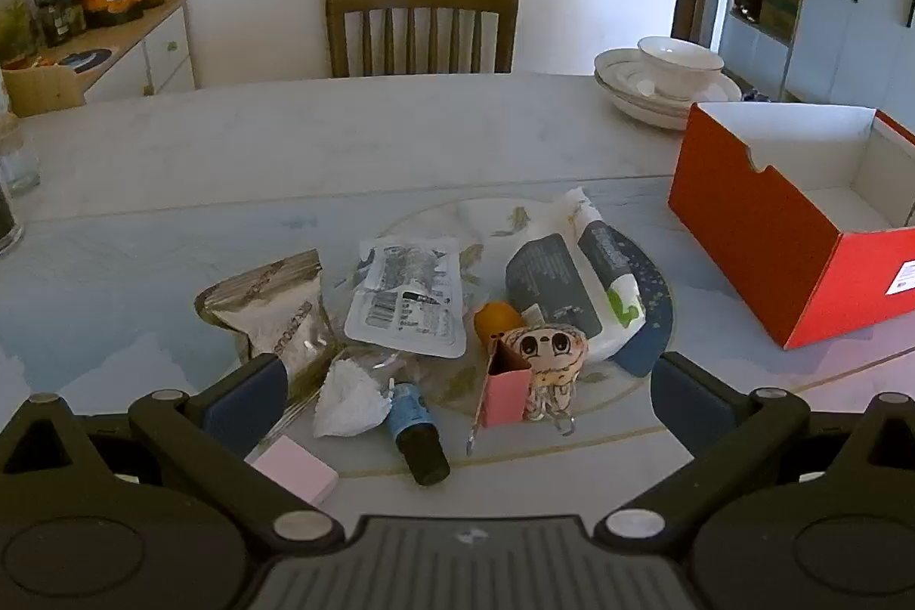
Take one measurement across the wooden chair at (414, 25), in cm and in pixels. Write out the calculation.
True size ≈ 45.1 cm
Edge pixels: (324, 28), (517, 22)
Size in the image = sqrt((517 - 324)^2 + (28 - 22)^2) = 193 px
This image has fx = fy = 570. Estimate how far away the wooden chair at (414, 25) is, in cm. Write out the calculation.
Distance = focal length * true size / size in the image = 570 * 45.1 / 193 = 133.2 cm
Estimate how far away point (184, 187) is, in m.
0.53
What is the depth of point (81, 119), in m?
0.66
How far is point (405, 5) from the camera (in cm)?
125.6
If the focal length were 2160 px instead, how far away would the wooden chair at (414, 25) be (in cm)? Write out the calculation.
Distance = focal length * true size / size in the image = 2160 * 45.1 / 193 = 504.7 cm
